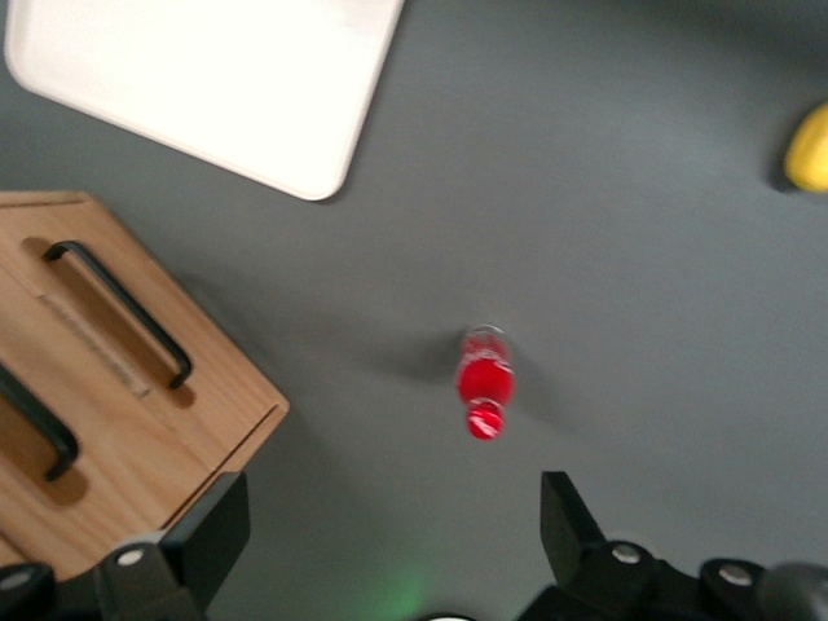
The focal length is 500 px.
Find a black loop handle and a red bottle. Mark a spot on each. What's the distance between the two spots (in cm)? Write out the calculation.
Black loop handle: pixel (185, 368), depth ≈ 46.8 cm
Red bottle: pixel (484, 371), depth ≈ 44.7 cm
Offset across the image ≈ 27.8 cm
Depth offset = 46.8 - 44.7 = 2.1 cm
Distance = sqrt(offset across the image^2 + depth offset^2) = sqrt(27.8^2 + 2.1^2) = 27.9 cm
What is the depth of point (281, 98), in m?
0.518
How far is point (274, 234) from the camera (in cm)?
56.0
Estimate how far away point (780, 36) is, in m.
0.464
